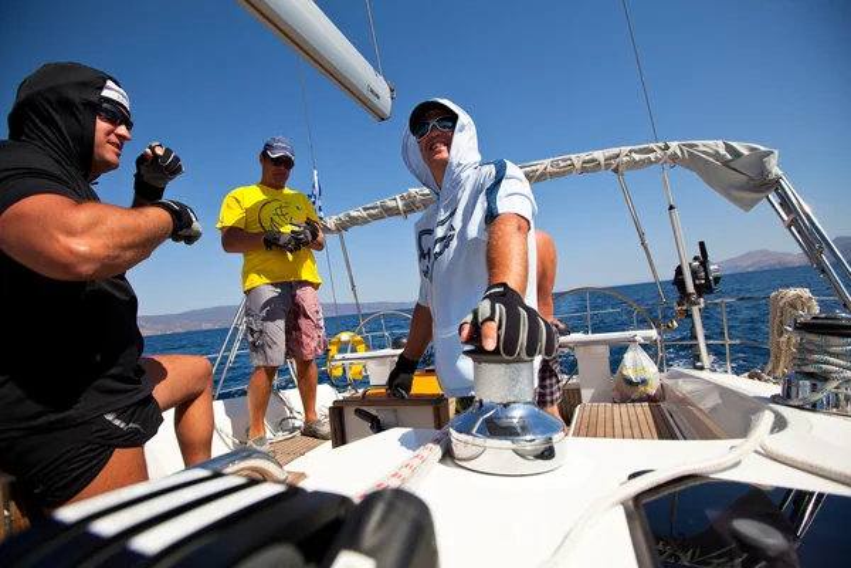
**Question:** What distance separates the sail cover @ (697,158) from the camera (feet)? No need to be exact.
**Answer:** 10 ft

